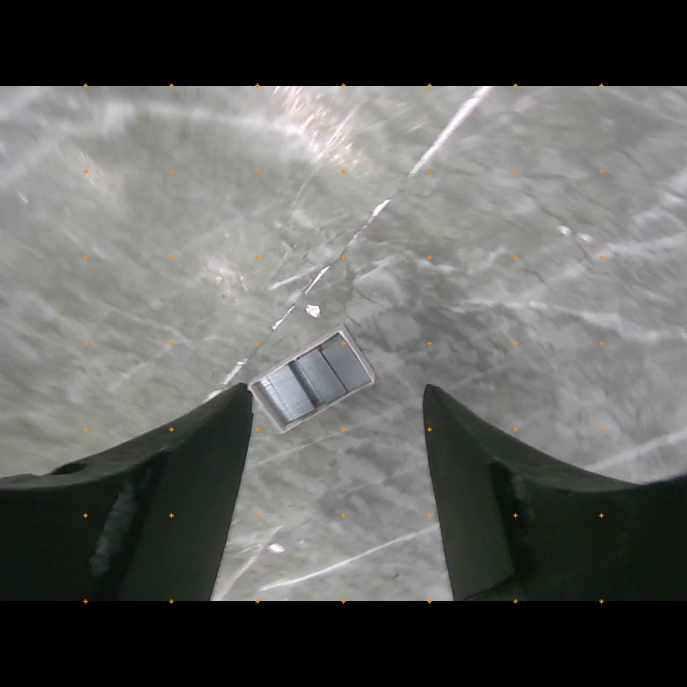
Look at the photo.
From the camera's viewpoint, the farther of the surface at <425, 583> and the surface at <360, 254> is the surface at <425, 583>.
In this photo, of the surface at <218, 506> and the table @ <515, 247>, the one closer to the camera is the surface at <218, 506>.
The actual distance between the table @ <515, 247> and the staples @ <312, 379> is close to 114 mm.
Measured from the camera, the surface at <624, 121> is 179 mm away.
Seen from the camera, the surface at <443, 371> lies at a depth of 212 mm.
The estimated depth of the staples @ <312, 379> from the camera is 206 mm.
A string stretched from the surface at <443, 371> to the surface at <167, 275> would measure 142 mm.
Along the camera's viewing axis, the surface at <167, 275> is 202 mm out.
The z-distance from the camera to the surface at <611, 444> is 221 mm.
